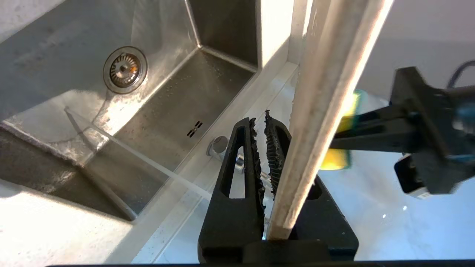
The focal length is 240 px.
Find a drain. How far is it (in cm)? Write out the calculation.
Pixel: (124, 72)
Edges: (108, 87), (142, 53)
Apparent span = sqrt((142 - 108)**2 + (87 - 53)**2) = 48 px
Physical span ~ 11.5 cm
Depth = focal length * physical span / apparent span = 240 * 11.5 / 48 = 57.5 cm
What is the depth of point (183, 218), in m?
0.591
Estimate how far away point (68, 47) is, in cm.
43.9
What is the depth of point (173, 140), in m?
0.597
